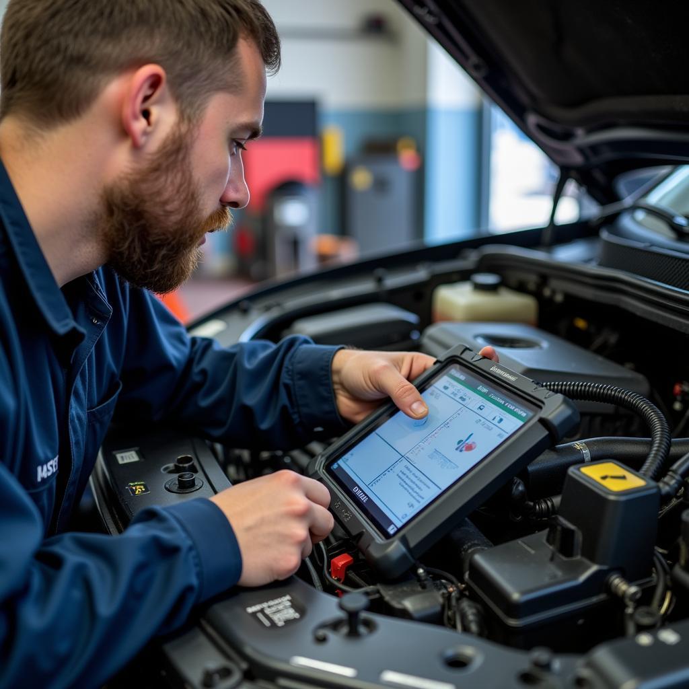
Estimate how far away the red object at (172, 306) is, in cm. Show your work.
Endpoints: (165, 293), (186, 322)
Real span ≈ 12.8 cm
Apparent span = √((186 - 165)² + (322 - 293)²) = 36 px
Focal length ≈ 750 px
Distance from the camera = focal length × real span / apparent span = 750 × 12.8 / 36 = 266.7 cm
